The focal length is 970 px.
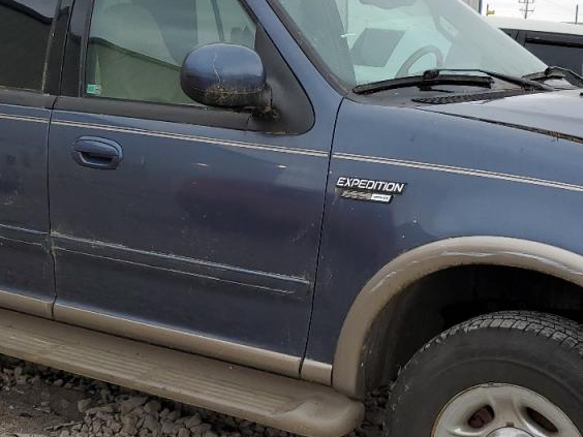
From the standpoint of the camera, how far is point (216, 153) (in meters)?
3.16

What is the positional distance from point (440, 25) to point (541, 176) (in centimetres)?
128

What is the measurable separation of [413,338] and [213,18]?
1285mm

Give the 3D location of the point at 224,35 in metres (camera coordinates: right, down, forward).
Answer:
(-0.22, -0.62, 3.32)

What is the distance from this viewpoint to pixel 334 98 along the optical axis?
301 cm

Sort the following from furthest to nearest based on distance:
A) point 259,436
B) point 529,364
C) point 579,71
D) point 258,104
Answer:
1. point 579,71
2. point 259,436
3. point 258,104
4. point 529,364

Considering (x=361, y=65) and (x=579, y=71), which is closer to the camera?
(x=361, y=65)

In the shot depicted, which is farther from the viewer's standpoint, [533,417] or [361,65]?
[361,65]

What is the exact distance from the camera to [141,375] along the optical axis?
3.37 m

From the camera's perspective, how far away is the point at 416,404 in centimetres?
281

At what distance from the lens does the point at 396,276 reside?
110 inches

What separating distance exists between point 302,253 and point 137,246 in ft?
2.19

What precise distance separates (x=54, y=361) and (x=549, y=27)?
6506 millimetres

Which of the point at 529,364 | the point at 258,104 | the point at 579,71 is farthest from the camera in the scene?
the point at 579,71

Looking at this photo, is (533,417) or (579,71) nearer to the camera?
(533,417)

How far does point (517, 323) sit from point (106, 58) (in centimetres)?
179

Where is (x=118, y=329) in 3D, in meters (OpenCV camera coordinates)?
(-0.62, 0.40, 3.50)

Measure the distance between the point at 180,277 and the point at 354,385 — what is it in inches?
28.3

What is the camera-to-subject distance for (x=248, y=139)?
311cm

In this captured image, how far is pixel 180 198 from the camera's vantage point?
127 inches

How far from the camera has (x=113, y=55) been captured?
3.55m

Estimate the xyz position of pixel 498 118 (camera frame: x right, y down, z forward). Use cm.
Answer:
(61, -30, 285)

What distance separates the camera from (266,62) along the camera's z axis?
313 centimetres
